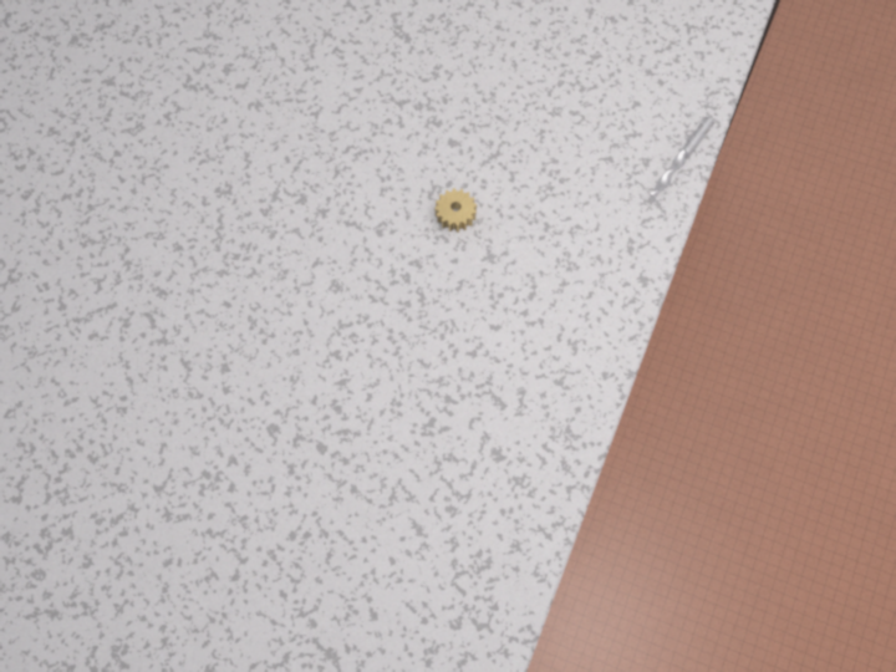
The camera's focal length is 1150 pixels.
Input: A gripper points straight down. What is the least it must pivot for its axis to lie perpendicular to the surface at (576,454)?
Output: 0°
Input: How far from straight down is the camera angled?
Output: 22°
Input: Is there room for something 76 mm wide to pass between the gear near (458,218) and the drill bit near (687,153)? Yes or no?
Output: Yes
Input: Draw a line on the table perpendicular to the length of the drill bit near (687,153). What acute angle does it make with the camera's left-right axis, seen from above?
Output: 37°
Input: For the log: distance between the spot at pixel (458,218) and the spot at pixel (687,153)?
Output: 220 mm
